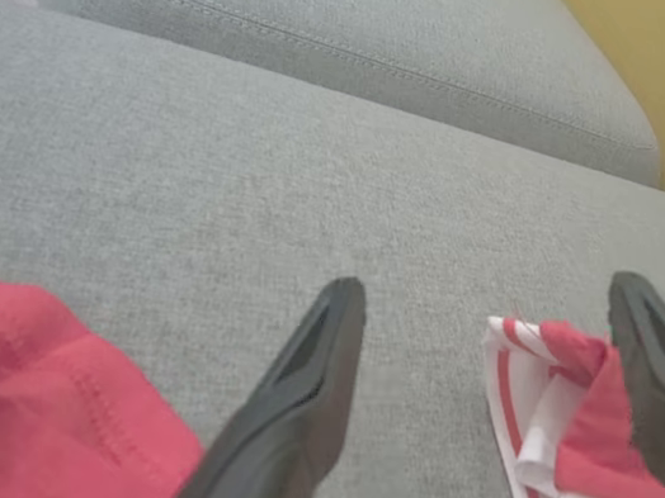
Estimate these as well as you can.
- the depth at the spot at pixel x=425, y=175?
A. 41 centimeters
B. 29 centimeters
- B. 29 centimeters
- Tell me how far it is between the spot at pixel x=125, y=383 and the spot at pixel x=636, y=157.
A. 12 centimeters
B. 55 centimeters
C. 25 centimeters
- B. 55 centimeters
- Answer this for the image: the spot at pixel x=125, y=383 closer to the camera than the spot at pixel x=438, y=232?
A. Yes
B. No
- A. Yes
